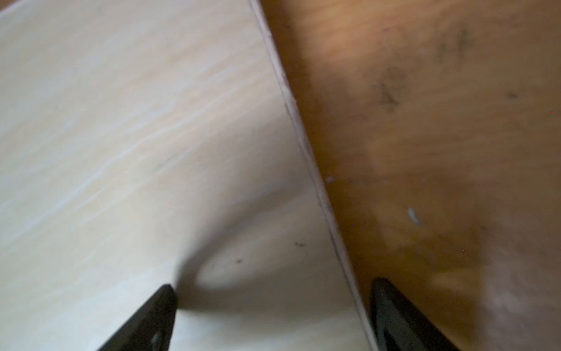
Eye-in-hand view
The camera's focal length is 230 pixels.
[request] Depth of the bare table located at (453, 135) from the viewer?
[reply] ~0.088m
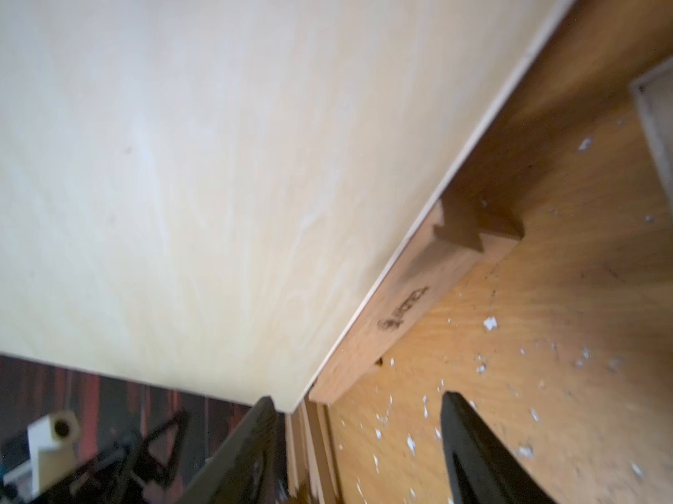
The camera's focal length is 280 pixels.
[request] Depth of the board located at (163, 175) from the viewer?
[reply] ~0.097m
